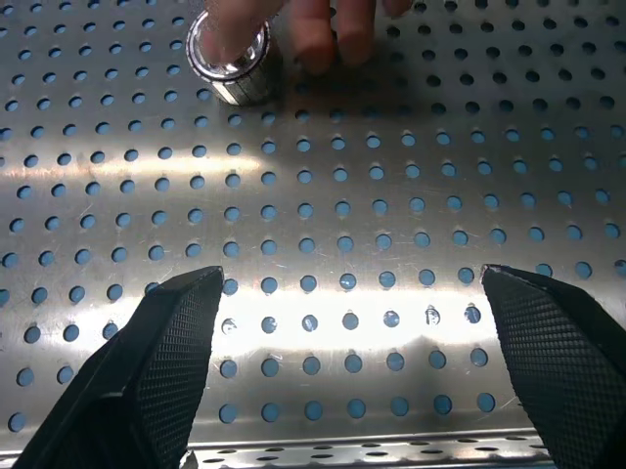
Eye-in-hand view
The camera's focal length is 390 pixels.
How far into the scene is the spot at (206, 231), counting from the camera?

16.8 centimetres

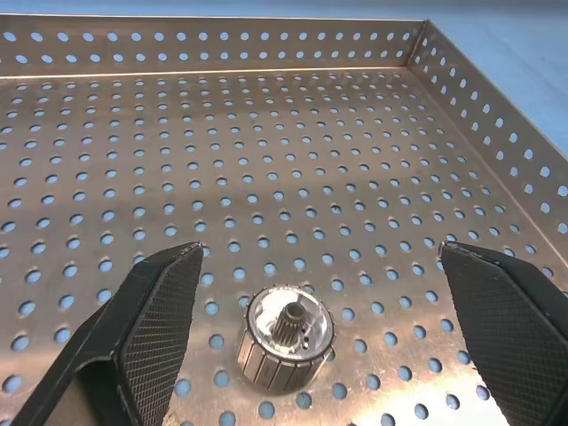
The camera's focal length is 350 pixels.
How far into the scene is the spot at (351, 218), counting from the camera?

21.2 centimetres

